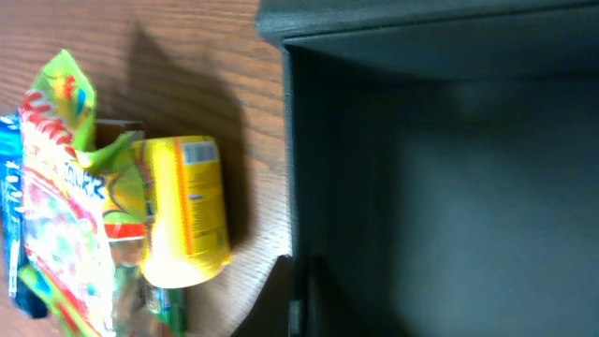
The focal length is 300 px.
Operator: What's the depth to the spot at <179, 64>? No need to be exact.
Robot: 9 inches.
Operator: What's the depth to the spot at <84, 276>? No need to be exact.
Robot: 7 inches.
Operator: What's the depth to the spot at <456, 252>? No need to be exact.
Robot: 6 inches.
